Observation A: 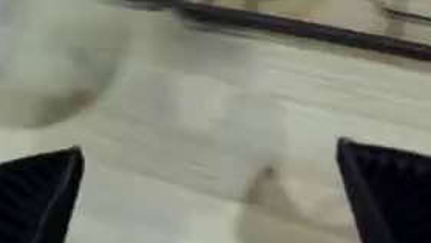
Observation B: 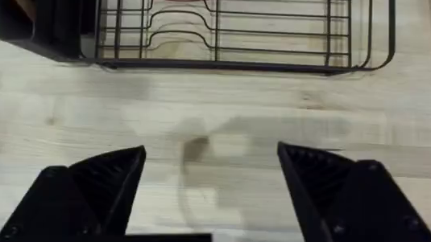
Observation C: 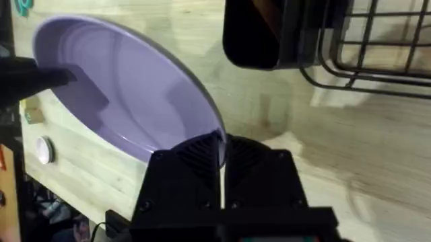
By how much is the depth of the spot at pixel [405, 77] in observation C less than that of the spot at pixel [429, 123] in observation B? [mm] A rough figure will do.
192 millimeters

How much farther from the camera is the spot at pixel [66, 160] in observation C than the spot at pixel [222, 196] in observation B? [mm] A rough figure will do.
210 millimeters

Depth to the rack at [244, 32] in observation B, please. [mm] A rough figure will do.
~448 millimeters

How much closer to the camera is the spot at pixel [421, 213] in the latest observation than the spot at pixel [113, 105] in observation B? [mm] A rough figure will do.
173 millimeters

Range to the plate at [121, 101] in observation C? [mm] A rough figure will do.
~219 millimeters

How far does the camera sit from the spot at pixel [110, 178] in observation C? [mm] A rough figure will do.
~547 millimeters

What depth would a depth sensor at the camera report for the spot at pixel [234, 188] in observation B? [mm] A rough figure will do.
~430 millimeters

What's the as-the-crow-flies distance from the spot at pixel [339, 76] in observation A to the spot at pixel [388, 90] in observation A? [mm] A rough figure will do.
~39 millimeters

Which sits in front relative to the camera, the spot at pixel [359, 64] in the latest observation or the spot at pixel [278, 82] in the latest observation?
the spot at pixel [359, 64] in the latest observation

